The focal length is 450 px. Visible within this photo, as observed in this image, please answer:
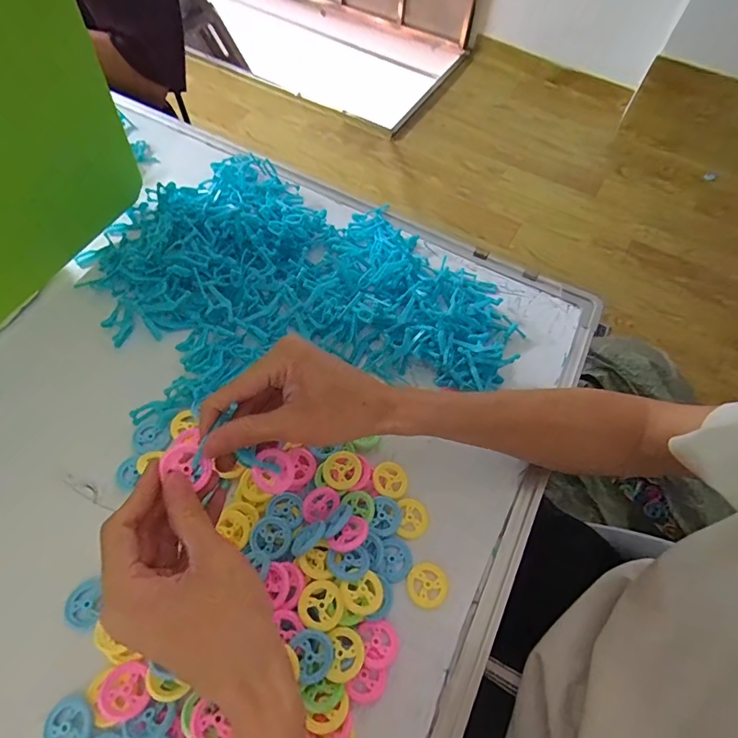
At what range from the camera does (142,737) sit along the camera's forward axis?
0.260m

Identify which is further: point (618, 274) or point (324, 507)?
point (618, 274)

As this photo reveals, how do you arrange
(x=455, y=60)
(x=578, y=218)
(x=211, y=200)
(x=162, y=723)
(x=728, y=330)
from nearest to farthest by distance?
(x=162, y=723)
(x=211, y=200)
(x=728, y=330)
(x=578, y=218)
(x=455, y=60)

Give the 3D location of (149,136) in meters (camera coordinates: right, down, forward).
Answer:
(-0.290, -0.307, 0.595)

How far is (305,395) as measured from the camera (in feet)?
0.927

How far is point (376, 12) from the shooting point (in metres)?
1.773

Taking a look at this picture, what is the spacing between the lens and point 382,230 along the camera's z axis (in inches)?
20.01

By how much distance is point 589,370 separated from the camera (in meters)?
0.774

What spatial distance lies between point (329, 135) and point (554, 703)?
1489mm

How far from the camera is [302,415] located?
28.4 cm

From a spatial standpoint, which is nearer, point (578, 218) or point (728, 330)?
point (728, 330)

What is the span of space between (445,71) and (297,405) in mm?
1867

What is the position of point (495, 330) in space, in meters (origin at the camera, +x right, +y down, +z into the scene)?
(0.125, -0.039, 0.449)

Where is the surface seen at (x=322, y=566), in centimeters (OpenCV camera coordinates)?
(-3.2, 13.5, 30.9)

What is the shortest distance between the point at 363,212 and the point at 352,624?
429mm

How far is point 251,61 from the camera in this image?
2301 mm

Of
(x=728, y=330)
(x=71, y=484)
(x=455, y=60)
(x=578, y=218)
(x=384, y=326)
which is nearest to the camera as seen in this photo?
(x=71, y=484)

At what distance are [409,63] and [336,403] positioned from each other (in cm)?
197.2

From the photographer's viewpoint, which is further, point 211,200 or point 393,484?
point 211,200

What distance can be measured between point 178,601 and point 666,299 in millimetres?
1330

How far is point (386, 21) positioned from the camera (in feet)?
5.781

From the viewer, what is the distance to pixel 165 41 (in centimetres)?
75.3

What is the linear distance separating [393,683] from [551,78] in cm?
179.3
